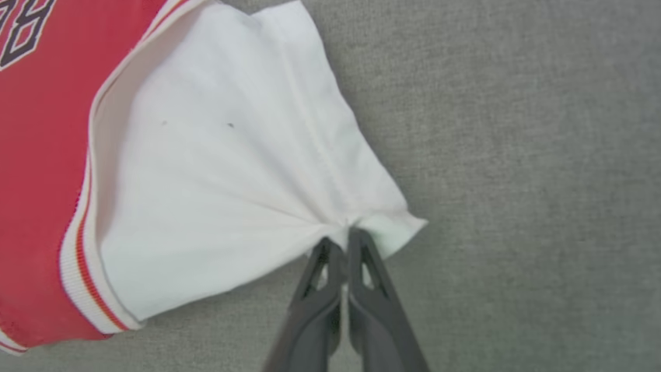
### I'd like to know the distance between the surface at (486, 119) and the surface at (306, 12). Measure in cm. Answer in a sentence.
The real-world distance between the surface at (486, 119) and the surface at (306, 12) is approximately 8.5 cm.

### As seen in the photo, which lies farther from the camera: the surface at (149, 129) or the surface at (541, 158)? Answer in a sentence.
As for the surface at (149, 129) and the surface at (541, 158), the farther away is the surface at (149, 129).

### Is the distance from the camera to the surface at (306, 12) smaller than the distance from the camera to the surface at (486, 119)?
No

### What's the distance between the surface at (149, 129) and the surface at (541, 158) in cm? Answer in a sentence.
Measured in 3D, the distance from the surface at (149, 129) to the surface at (541, 158) is 15.2 cm.

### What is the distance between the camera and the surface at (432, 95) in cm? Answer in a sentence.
Measured from the camera, the surface at (432, 95) is 14.9 cm away.

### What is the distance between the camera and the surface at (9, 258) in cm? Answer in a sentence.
The image puts the surface at (9, 258) at a depth of 16.3 cm.

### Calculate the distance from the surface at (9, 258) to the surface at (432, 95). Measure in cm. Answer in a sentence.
Measured point to point, the surface at (9, 258) and the surface at (432, 95) are 19.3 cm apart.

